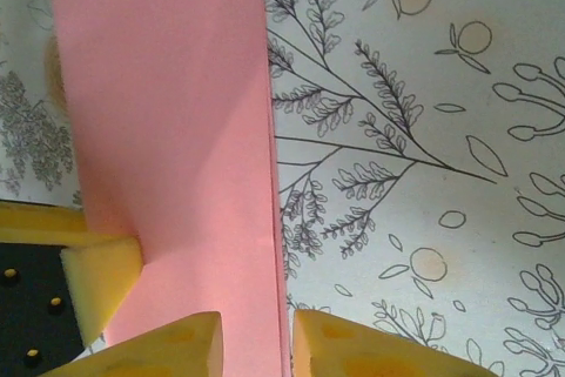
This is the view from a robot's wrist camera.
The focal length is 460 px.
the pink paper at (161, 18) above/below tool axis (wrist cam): 49 mm up
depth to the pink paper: 155 mm
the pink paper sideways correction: 31 mm to the left
